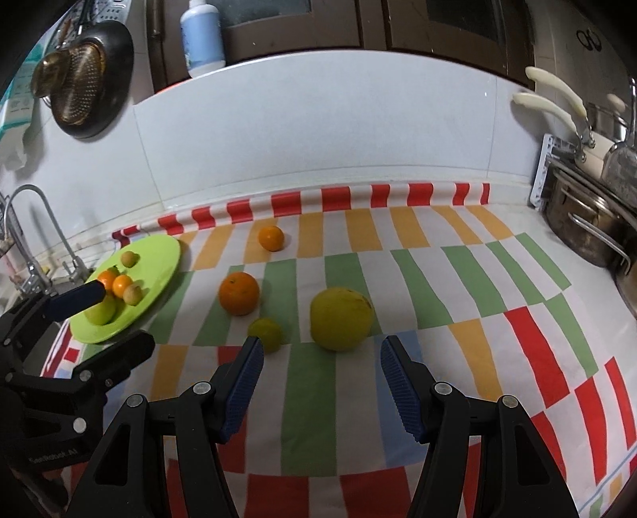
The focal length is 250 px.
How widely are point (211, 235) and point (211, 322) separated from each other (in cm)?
18.0

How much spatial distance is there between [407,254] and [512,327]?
0.485 ft

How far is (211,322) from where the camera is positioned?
225 mm

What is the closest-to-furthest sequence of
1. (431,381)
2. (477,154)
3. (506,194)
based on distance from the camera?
(431,381) < (477,154) < (506,194)

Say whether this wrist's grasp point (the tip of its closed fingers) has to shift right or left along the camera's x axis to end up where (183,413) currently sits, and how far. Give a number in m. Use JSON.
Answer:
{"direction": "left", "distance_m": 0.044}

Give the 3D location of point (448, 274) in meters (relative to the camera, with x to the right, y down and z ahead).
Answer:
(0.140, 0.000, 0.247)

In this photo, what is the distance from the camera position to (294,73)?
0.246m

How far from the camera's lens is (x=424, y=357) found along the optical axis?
17.9cm

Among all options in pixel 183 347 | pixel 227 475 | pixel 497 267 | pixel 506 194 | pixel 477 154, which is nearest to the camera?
pixel 227 475

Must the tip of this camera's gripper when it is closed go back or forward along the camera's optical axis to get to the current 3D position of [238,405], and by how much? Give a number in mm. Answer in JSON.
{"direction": "back", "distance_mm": 53}

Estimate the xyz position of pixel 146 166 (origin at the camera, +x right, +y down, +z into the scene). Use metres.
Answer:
(-0.296, -0.181, 0.306)

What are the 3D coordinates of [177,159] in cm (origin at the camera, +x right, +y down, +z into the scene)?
(-23.0, -18.2, 31.1)

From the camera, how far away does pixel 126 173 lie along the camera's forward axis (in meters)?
0.305

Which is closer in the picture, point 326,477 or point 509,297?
point 326,477

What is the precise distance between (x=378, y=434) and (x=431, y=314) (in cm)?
11.9

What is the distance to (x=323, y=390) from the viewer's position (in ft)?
0.553

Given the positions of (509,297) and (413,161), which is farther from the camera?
(413,161)

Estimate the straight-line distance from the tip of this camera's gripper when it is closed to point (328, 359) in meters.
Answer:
0.067

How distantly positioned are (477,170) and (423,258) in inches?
9.53

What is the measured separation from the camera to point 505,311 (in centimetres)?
19.9

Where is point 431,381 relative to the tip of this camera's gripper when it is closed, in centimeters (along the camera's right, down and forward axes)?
(4.0, 0.3, -5.0)

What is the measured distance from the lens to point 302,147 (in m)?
0.324

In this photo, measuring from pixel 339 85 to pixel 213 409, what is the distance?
14.37 inches

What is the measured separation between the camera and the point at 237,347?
0.202 metres

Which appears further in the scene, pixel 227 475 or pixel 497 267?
pixel 497 267

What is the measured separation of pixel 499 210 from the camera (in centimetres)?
34.1

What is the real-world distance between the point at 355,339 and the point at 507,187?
427 millimetres
